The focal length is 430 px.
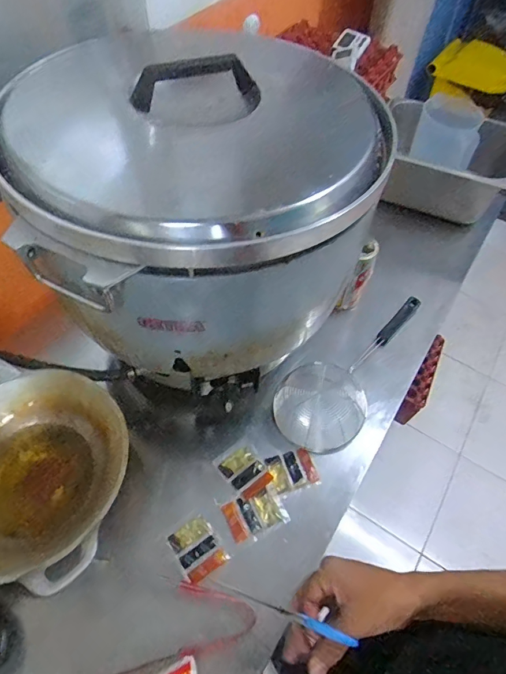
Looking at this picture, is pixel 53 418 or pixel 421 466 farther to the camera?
pixel 421 466

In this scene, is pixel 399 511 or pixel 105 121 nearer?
pixel 105 121

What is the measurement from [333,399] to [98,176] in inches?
24.68

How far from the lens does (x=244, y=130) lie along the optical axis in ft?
2.434

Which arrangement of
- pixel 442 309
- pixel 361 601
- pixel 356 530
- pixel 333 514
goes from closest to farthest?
pixel 361 601
pixel 333 514
pixel 442 309
pixel 356 530

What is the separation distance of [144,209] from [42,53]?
0.998 ft

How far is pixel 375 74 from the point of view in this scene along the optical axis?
113.5 cm

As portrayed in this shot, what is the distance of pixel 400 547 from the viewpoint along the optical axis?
1.596 m

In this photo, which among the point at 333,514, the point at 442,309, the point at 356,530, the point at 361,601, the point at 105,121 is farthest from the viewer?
the point at 356,530

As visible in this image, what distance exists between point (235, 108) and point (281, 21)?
80.0 centimetres

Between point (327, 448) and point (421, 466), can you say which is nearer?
point (327, 448)

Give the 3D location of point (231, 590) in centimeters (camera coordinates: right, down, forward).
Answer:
(-2.8, 34.2, 58.3)

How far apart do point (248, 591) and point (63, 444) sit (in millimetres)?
351

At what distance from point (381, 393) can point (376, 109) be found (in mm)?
461

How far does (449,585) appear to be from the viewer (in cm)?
42.5

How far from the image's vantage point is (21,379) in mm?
656

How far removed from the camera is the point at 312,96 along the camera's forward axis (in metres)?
0.649

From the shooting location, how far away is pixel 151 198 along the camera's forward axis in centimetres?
90.2

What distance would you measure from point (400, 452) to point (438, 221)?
40.01 inches

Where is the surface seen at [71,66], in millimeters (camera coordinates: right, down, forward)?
(-314, -471, 751)

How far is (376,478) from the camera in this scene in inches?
68.17

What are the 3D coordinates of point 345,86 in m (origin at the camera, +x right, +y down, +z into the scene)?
(0.129, -0.349, 0.604)

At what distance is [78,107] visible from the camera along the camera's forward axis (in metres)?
0.785
